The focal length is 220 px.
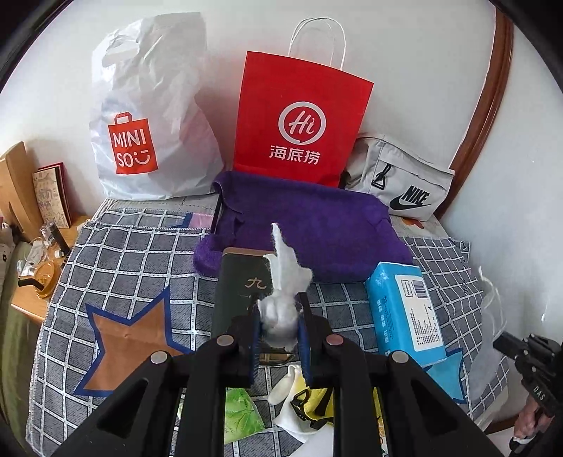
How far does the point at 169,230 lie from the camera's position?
317 mm

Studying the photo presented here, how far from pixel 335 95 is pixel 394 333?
1.244 feet

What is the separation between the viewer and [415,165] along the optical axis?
414 millimetres

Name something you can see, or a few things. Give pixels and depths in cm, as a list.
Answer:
- white cotton wad (283,299): 10.8 cm
- purple towel (309,224): 38.9 cm
- blue tissue pack (405,309): 23.7 cm
- dark box (240,288): 21.3 cm
- checked cloth (133,253): 27.5 cm

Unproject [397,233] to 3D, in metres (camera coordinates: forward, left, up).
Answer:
(0.445, -0.275, 0.025)

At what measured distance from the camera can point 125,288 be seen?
0.236 meters

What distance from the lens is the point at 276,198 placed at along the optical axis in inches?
16.35

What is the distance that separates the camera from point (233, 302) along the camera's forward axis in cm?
20.1

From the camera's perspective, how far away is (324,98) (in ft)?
0.997

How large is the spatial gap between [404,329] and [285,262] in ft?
0.622

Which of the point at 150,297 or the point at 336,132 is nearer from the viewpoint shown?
the point at 150,297

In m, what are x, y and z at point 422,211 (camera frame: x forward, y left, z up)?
(0.487, -0.391, 0.089)

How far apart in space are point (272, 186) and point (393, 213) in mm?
311

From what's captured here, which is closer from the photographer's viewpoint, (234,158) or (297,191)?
(234,158)

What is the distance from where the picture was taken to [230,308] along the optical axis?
196 mm

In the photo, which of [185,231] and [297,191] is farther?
[297,191]

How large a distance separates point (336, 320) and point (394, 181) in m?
0.345

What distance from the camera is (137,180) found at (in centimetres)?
29.6
